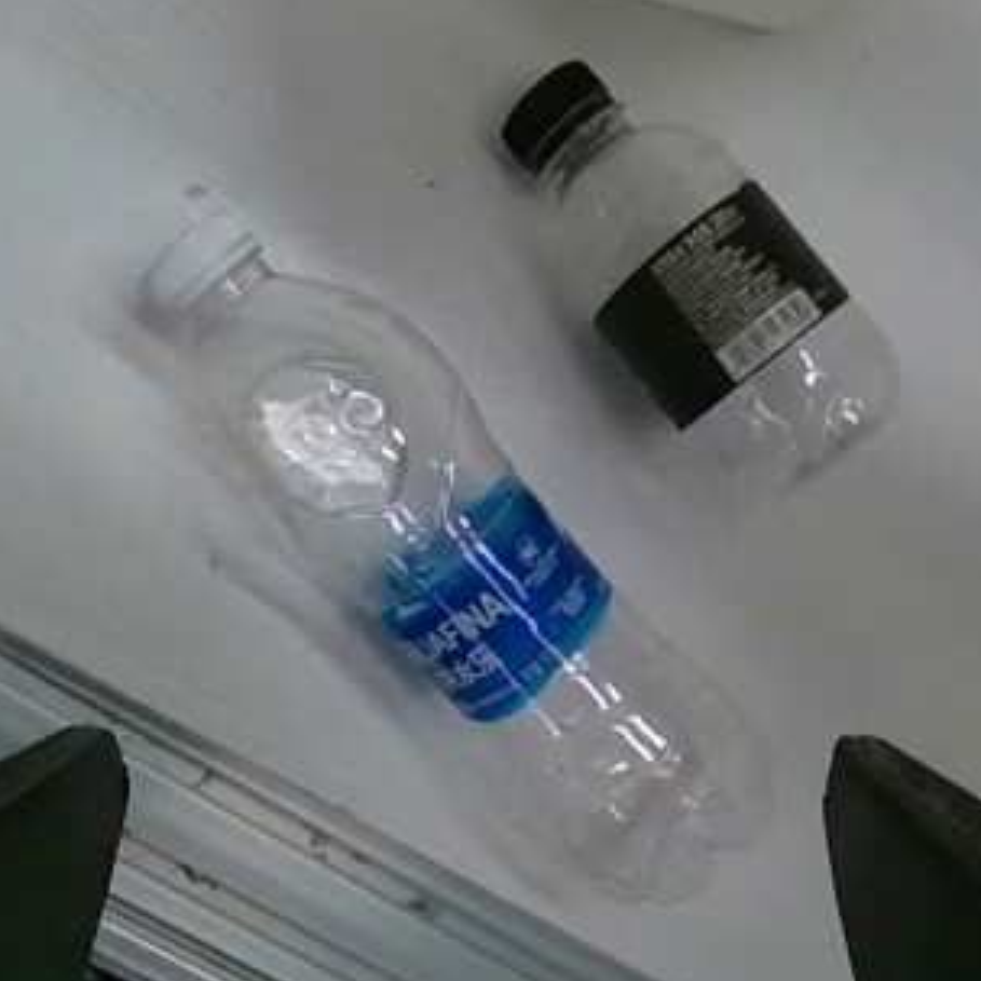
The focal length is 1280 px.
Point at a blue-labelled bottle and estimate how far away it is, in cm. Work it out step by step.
Location: (613, 749)
Endpoints: (186, 241), (708, 864)
Size in the image = √((708 − 186)² + (864 − 241)²) = 813 px
True size ≈ 22.2 cm
Depth = focal length × true size / size in the image = 1280 × 22.2 / 813 = 35.0 cm
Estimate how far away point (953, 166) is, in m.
0.42
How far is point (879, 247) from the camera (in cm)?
41.5
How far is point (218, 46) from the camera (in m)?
0.35
